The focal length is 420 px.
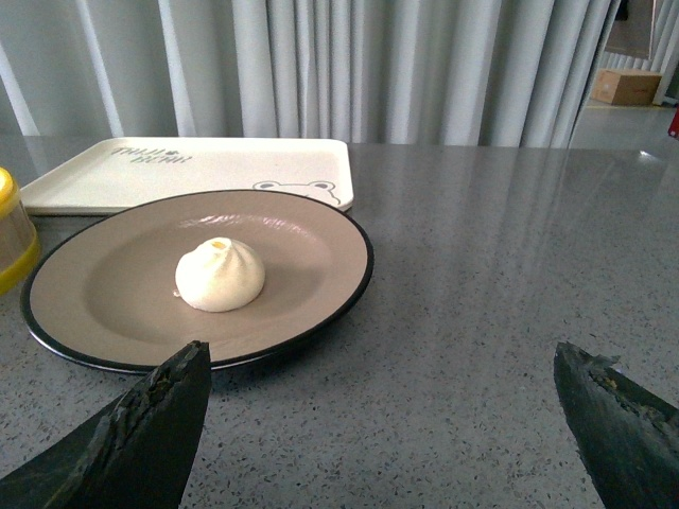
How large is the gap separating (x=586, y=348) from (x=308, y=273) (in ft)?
0.649

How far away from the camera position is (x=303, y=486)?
19.9 centimetres

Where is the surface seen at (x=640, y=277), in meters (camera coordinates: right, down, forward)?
(0.260, 0.015, 0.362)

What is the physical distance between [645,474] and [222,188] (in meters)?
0.512

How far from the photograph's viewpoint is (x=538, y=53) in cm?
63.2

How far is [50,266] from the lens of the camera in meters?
0.277

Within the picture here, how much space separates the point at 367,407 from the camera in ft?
0.784

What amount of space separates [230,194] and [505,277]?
25.2 centimetres

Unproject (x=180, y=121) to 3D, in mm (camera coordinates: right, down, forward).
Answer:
(-267, -233, 706)

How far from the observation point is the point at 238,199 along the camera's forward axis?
1.243ft

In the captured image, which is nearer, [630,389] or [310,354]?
[630,389]

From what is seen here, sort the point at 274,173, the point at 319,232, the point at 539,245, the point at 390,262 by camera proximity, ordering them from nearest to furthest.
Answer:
the point at 319,232 < the point at 390,262 < the point at 539,245 < the point at 274,173

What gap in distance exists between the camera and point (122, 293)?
0.291m

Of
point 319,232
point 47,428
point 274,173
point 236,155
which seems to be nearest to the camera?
point 47,428

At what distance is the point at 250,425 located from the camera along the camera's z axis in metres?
0.228

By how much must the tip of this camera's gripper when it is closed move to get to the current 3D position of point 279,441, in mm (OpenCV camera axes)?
(-39, 73, 119)

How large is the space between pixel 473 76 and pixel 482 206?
0.287m

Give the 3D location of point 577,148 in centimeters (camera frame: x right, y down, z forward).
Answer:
(40.1, -18.7, 70.7)

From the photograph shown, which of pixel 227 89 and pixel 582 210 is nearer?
pixel 582 210

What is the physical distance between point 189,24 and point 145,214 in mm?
421

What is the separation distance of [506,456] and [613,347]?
0.429 feet

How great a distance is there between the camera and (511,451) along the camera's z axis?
21.6cm

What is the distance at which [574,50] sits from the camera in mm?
628

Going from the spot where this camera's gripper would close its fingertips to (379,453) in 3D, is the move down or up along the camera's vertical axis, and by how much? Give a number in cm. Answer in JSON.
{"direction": "down", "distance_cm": 7.6}

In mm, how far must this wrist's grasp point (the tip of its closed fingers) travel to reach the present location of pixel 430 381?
171

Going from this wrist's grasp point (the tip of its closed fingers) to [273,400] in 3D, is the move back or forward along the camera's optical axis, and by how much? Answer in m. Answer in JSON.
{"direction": "forward", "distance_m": 0.142}

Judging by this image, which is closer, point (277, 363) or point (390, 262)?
point (277, 363)
